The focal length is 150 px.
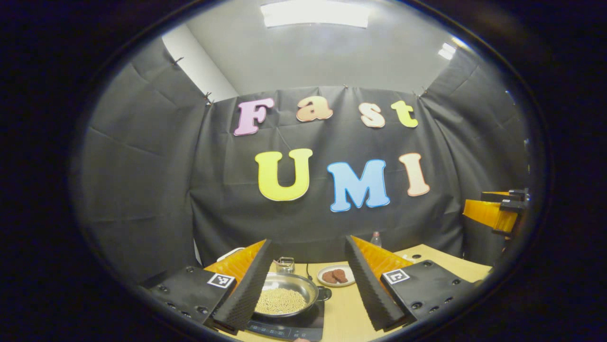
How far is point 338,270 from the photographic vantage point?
59.0 cm

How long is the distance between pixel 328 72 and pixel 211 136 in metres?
2.395

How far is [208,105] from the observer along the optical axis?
1.172 meters

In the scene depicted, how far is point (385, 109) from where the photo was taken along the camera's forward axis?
38.56 inches

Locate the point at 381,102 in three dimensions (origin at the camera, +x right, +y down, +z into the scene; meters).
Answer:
(0.651, -0.670, 1.009)

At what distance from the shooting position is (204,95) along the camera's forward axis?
1.121 metres

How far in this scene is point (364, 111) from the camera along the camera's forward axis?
0.990 metres

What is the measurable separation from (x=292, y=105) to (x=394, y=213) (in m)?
1.109

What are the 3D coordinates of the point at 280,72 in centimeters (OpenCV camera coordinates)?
(-42.7, -211.6, 219.4)

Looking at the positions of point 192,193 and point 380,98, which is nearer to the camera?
point 192,193

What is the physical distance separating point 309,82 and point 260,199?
2.721 meters

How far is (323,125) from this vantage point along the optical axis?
0.972 metres

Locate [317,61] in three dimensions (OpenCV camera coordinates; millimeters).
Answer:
(246, -2185, 1908)

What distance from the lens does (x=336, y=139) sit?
924 millimetres

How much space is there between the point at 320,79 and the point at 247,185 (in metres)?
2.636

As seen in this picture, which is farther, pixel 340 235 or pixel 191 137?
pixel 191 137

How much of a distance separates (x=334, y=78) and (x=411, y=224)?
283.2 centimetres

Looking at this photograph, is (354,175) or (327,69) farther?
(327,69)

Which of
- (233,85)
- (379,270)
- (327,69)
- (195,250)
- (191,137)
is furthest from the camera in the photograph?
(233,85)

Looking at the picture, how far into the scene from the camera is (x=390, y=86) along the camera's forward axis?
2.062 metres

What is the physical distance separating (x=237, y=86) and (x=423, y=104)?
320.7cm

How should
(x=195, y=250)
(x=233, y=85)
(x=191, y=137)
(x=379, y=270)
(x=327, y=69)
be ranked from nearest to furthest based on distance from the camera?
(x=379, y=270) → (x=195, y=250) → (x=191, y=137) → (x=327, y=69) → (x=233, y=85)

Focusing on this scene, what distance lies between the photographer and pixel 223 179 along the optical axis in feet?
2.870
